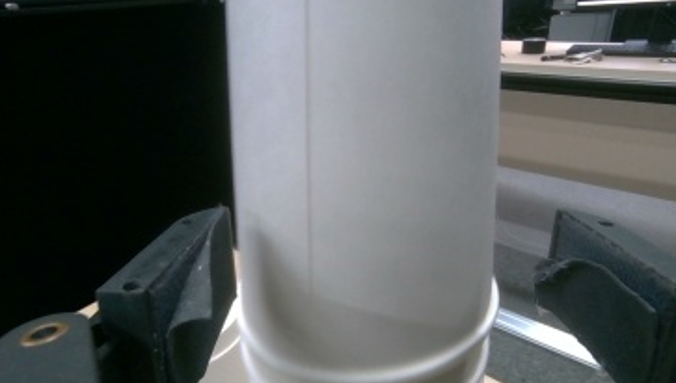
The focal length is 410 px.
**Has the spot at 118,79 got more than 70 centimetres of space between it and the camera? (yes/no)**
yes

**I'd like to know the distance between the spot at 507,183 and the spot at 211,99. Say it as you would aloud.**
one hundred sixty-two centimetres

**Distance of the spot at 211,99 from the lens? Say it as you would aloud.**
one hundred thirty centimetres

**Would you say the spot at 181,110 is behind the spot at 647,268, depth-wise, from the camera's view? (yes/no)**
yes

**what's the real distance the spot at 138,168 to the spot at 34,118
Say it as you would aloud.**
twenty-seven centimetres

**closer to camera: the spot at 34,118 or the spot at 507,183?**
the spot at 34,118

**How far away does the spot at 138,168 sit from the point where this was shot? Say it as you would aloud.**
one hundred seventeen centimetres

